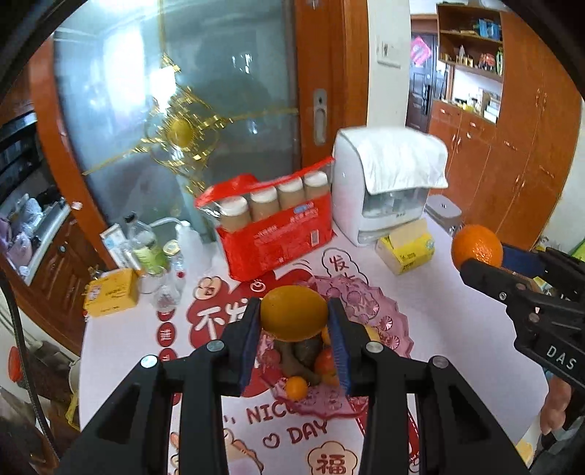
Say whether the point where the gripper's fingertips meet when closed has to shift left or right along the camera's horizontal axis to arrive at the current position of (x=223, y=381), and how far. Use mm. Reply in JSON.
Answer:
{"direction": "left", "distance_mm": 22}

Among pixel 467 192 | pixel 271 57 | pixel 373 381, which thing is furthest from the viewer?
pixel 467 192

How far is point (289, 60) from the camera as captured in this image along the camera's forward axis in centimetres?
39.9

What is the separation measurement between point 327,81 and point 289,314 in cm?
55.6

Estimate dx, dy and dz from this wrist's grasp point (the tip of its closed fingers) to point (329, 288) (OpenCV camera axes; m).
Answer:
(0.076, 0.046, 0.306)

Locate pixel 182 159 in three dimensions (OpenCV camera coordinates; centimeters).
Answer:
(-26.2, -21.4, 47.1)

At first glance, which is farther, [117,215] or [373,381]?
[117,215]

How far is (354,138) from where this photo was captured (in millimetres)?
412

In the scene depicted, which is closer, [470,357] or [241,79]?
[470,357]

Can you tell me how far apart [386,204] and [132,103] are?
0.65 meters

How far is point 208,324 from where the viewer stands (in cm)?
44.1

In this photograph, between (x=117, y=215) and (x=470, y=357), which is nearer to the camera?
(x=470, y=357)

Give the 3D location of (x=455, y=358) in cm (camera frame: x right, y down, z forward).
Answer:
(34.6, 23.3, 33.6)

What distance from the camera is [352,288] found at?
428mm

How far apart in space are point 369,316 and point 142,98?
67.9 cm

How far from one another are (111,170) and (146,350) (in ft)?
1.47

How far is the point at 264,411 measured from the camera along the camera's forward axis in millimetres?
312

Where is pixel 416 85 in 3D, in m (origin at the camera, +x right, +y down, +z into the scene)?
(1.542, -1.999, 1.904)

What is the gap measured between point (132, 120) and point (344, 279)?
595 millimetres

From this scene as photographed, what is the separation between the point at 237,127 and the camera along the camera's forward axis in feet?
1.56

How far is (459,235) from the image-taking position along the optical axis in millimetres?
124

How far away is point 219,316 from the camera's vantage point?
45.6 cm

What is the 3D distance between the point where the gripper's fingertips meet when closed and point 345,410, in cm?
25.6

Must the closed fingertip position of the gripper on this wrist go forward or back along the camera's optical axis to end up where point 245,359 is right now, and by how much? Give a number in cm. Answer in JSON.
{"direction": "back", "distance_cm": 5.6}

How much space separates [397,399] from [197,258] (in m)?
0.54

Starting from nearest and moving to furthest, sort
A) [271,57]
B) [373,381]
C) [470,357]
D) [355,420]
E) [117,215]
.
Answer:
[373,381], [355,420], [470,357], [271,57], [117,215]

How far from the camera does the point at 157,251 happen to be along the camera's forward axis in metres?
0.50
